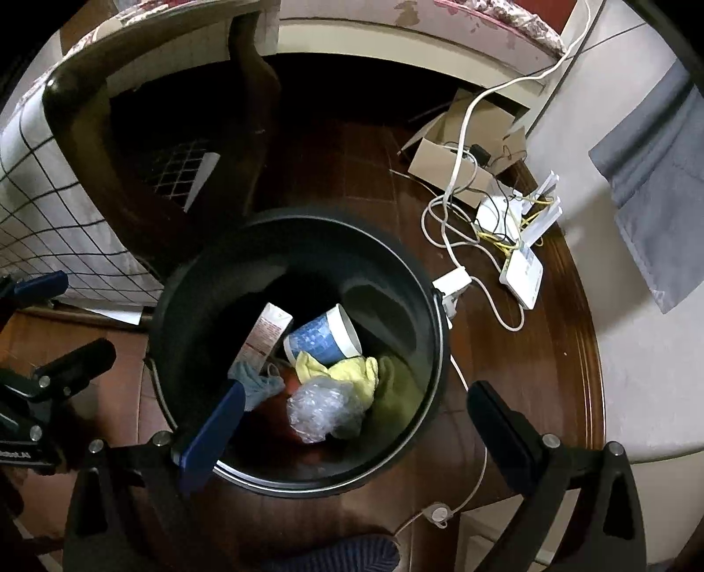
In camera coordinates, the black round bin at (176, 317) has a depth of 20 cm.
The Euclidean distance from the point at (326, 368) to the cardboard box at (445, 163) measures 53 cm.
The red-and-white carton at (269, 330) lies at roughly 32 cm from the camera.
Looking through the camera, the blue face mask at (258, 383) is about 29 cm away.
